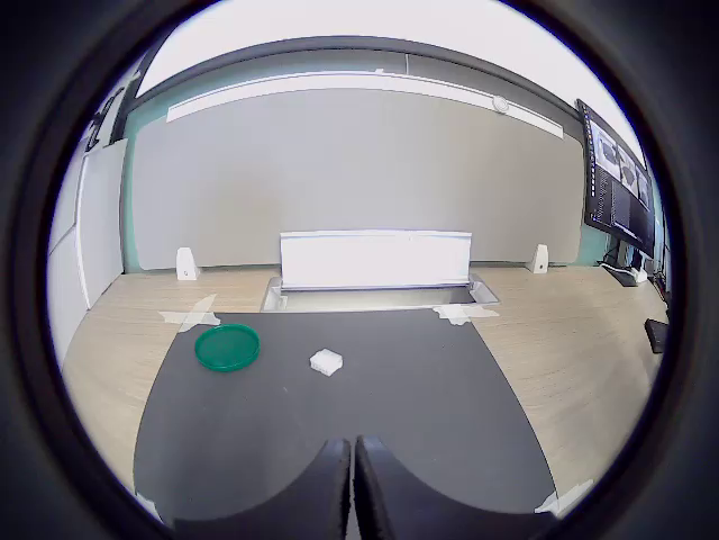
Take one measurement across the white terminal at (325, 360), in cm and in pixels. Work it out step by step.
True span ≈ 3.0 cm
Edges: (313, 355), (340, 368)
Span in pixels = √((340 − 313)² + (368 − 355)²) = 30 px
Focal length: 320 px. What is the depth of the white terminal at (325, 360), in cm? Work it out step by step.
Depth = focal length × true span / span in pixels = 320 × 3.0 / 30 = 32.0 cm
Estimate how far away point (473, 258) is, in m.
0.543
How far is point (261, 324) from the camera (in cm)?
38.3
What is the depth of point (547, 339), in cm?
35.2
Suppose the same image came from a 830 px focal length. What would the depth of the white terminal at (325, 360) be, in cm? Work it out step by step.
Depth = focal length × true span / span in pixels = 830 × 3.0 / 30 = 83.0 cm
